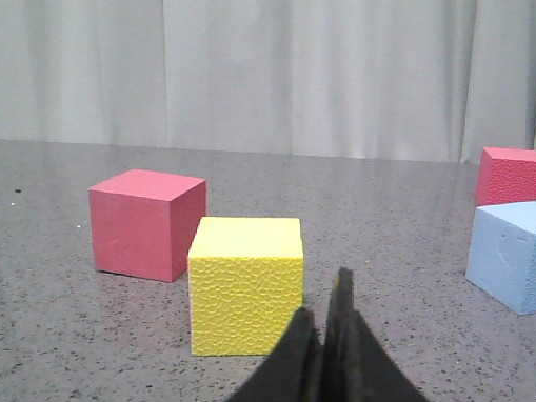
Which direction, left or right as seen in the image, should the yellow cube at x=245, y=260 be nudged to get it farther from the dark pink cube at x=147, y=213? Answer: right
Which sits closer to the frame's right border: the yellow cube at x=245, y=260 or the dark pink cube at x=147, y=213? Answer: the yellow cube
